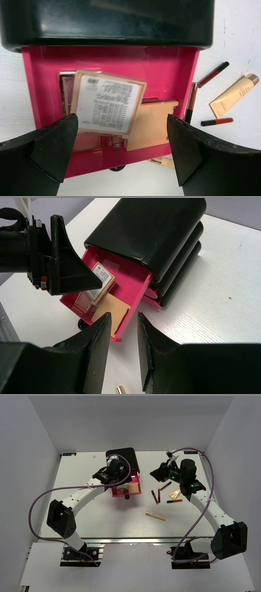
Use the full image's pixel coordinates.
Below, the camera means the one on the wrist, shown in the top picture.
does the tool need to go right to center on the black box at column 106, row 20
(Y/N)

N.

Is the closest approach of the TCP's axis to the pink drawer at column 171, row 65 within 30 millimetres? (Y/N)

N.

Please say distance from gripper finger tip until the labelled compact at column 108, row 104. Write numbers in words.

Twenty-nine millimetres.

You're trying to reach the gold stick at column 165, row 162. Move left or right?

Right.

How far back from the lens is the pink drawer at column 171, row 65? Write numbers in words.

Two hundred three millimetres.

